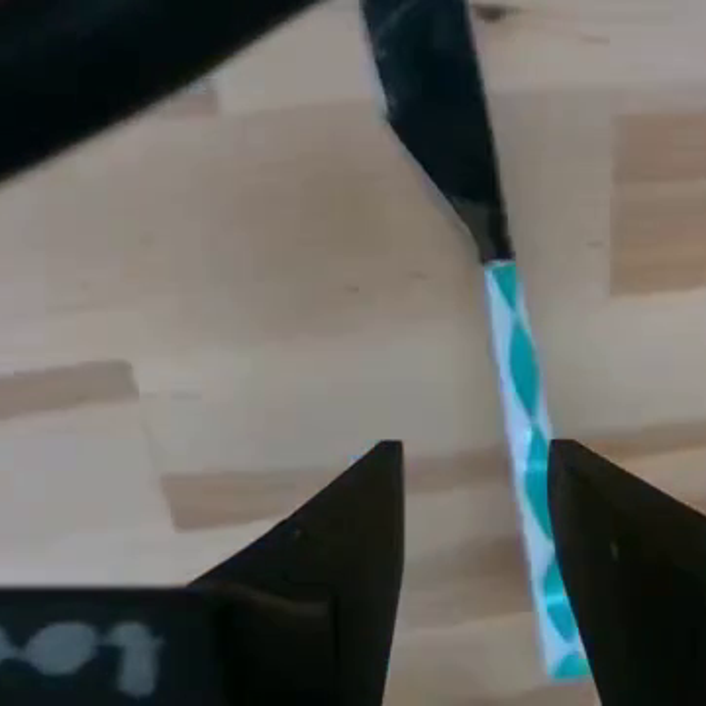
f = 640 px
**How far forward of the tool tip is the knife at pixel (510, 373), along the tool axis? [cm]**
3.8 centimeters

